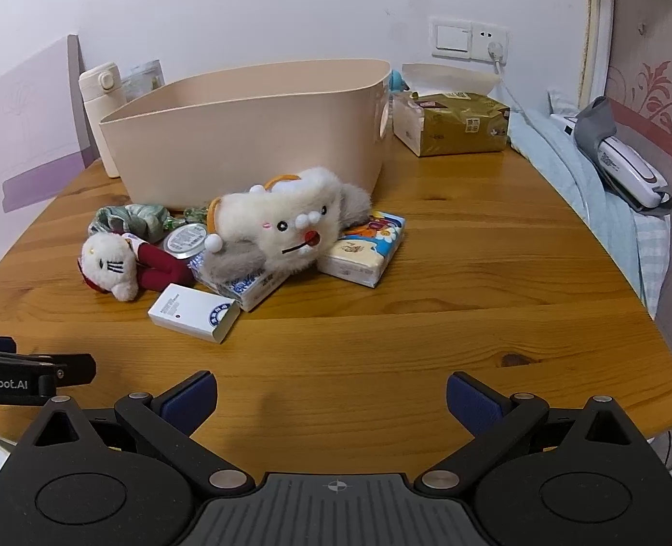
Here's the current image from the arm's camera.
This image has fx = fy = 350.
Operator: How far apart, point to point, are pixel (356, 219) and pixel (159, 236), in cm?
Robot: I'd say 18.7 cm.
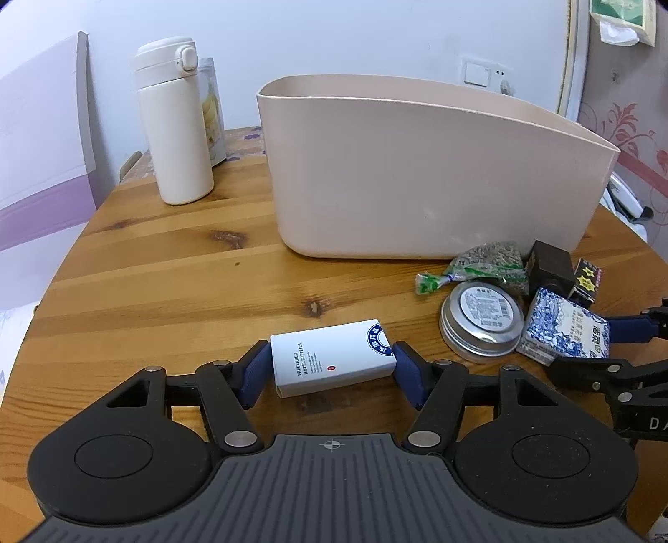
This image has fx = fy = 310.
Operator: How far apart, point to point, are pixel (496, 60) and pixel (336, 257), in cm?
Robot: I'd say 70.4 cm.
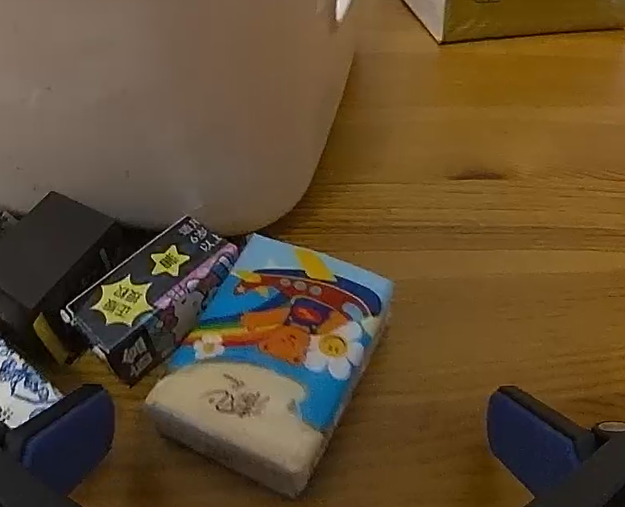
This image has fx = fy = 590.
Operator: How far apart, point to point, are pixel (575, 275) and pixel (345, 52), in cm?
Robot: I'd say 12.3 cm.
